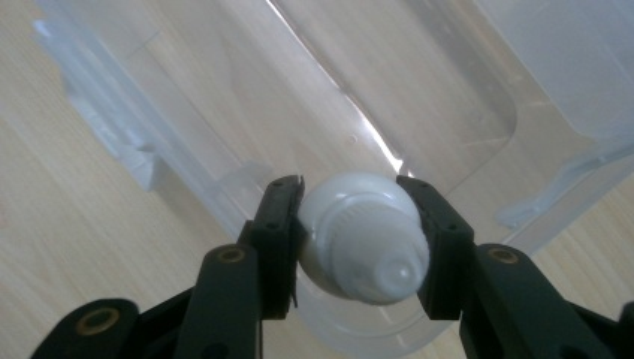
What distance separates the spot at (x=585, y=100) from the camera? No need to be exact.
23 cm

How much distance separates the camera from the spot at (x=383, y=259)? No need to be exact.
7 cm

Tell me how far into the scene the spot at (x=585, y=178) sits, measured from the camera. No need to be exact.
23 cm

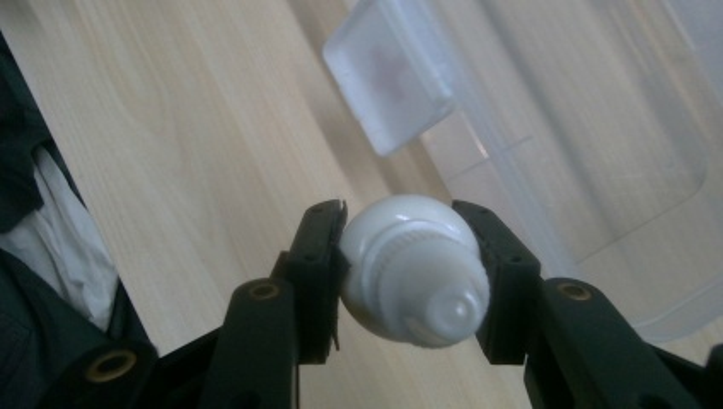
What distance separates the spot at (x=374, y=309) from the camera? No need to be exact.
8 cm

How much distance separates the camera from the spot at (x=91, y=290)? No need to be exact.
31 cm

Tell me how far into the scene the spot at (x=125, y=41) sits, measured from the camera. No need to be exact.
25 cm

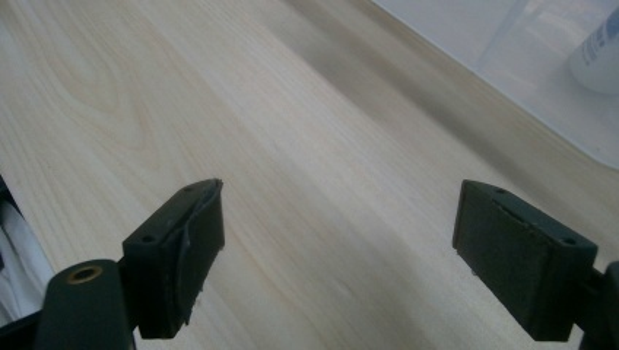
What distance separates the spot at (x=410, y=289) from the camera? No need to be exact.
13 cm

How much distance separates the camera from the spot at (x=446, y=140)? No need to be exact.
15 cm

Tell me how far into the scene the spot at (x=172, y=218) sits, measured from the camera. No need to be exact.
7 cm

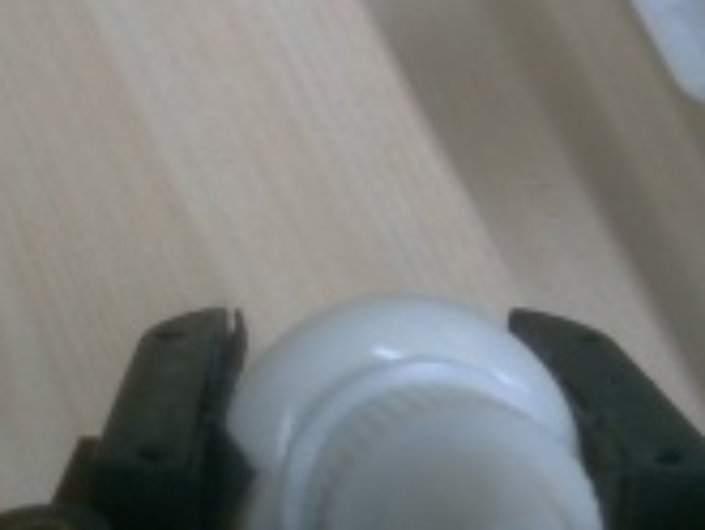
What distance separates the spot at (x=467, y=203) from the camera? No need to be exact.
18 cm

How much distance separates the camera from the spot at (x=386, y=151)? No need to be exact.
18 cm

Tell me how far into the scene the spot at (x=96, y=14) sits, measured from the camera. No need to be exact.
18 cm

